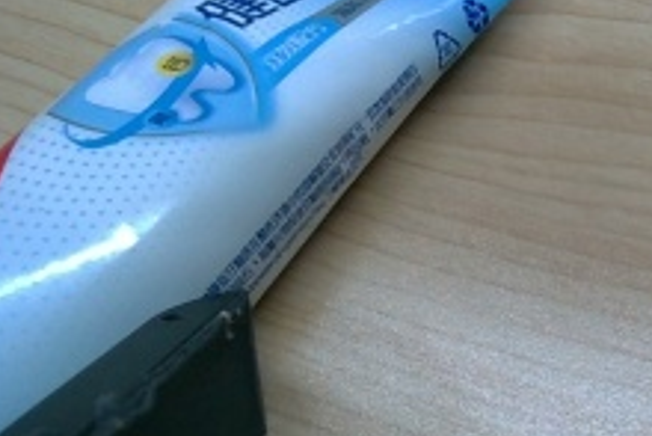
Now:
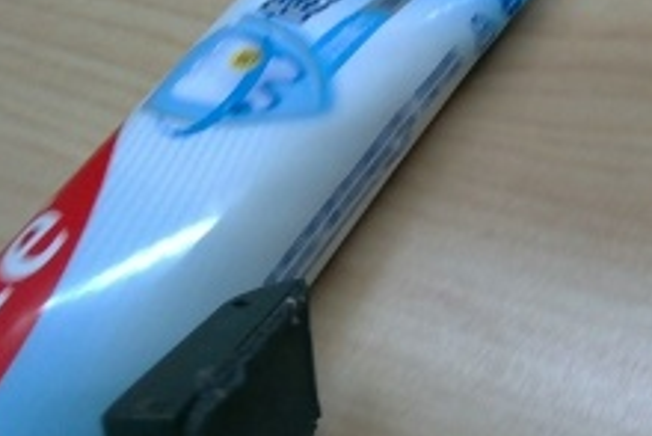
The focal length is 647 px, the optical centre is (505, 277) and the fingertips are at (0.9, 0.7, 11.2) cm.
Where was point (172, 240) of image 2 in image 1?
[74, 262]
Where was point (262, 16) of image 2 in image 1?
[197, 18]
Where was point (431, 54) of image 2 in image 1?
[387, 70]
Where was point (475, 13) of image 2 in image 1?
[438, 28]
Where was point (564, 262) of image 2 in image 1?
[529, 303]
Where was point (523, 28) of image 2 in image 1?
[488, 48]
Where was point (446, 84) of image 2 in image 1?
[402, 103]
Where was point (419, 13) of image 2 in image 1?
[376, 24]
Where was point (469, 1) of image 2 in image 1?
[432, 15]
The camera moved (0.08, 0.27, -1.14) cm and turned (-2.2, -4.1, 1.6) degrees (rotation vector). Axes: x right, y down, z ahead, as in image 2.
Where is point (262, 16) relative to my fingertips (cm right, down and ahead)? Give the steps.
Match in image 1: (197, 18)
Lens distortion: small
With the camera's turn undone = (197, 18) rotated by (2.2, 4.1, -1.6) degrees = (240, 5)
Shift in x = 240 − 262 = -22 px
Pixels from centre = 240 − 505 = -265 px
Depth = (focal length × move right − pixels from centre × move ahead) ÷ shift = (647 × 0.08 − (-265) × (-1.14)) ÷ (-22) = (51.76 − 302.1) ÷ (-22) = -250.34 ÷ (-22) = 11.4 cm
Right of the camera = (x − centre x) × depth ÷ focal length = (262 − 505) × 11.4 ÷ 647 = -4.3 cm
Down from the camera = (y − centre y) × depth ÷ focal length = (16 − 277) × 11.4 ÷ 647 = -4.6 cm
From the fingertips = (right, down, depth) − fingertips = (-4.3, -4.6, 11.4) − (0.9, 0.7, 11.2) = (-5.2, -5.3, 0.2) cm
Would closing now pinch that exact spot? no
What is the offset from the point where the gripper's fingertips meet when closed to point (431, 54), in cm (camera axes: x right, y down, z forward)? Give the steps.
Match in image 1: (387, 70)
Lens distortion: small
With the camera's turn undone = (387, 70) rotated by (2.2, 4.1, -1.6) degrees = (427, 47)
Shift in y = 47 − 54 = -7 px, too small to triangulate
Estimated depth ≈ 12.0 cm
Right of the camera = (x − centre x) × depth ÷ focal length = (431 − 505) × 12.0 ÷ 647 = -1.4 cm
Down from the camera = (y − centre y) × depth ÷ focal length = (54 − 277) × 12.0 ÷ 647 = -4.1 cm
From the fingertips = (right, down, depth) − fingertips = (-1.4, -4.1, 12.0) − (0.9, 0.7, 11.2) = (-2.3, -4.8, 0.8) cm
Would closing now pinch that exact spot? no
